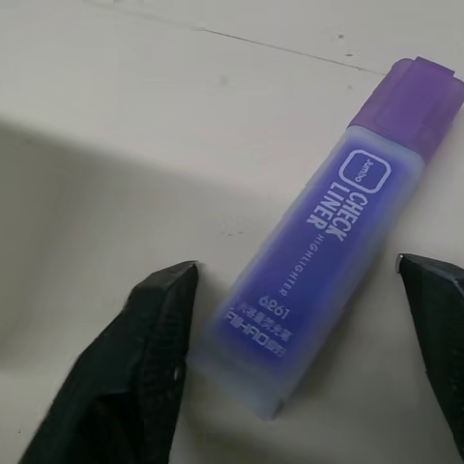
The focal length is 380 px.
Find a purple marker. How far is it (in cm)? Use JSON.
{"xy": [264, 335], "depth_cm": 8.3}
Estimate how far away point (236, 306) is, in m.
0.085
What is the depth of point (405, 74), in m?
0.108
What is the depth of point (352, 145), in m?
0.099
